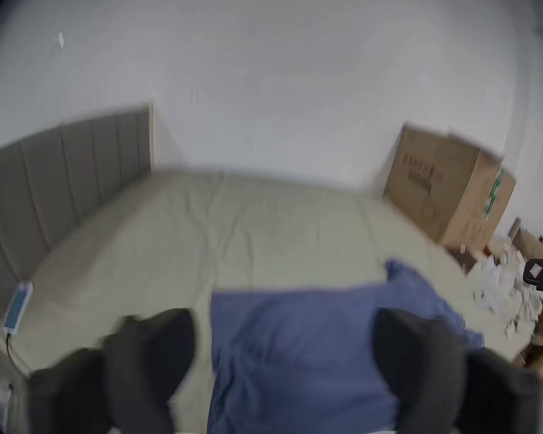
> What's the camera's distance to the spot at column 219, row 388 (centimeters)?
22.5
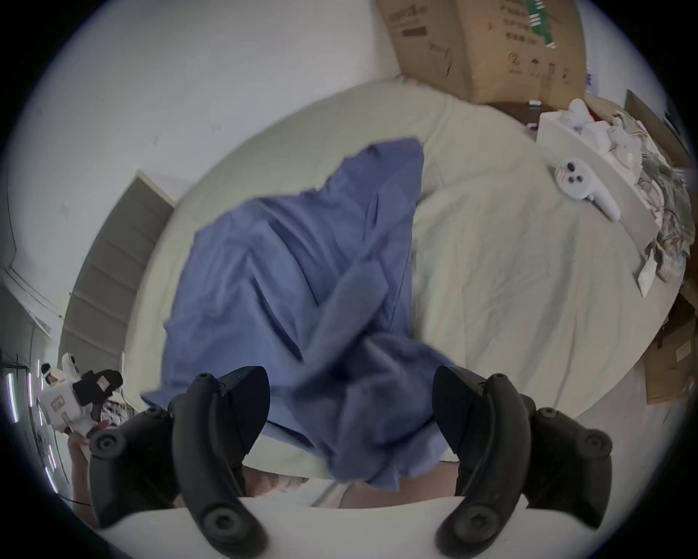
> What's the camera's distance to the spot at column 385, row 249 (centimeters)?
23.3
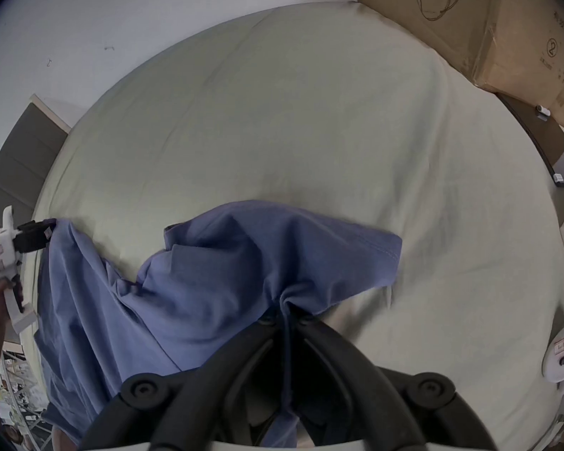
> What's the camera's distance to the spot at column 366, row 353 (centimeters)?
9.4
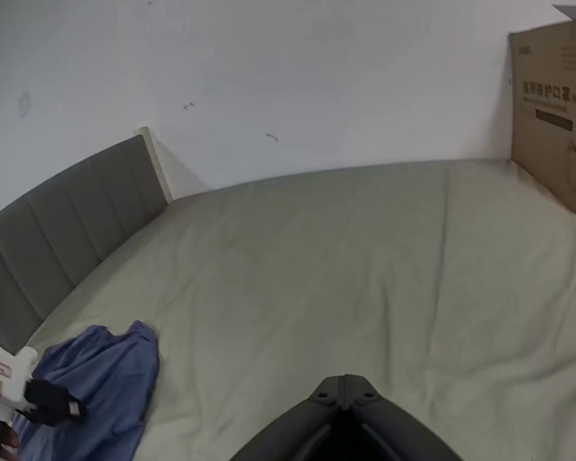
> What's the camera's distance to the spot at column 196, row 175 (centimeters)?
127.6
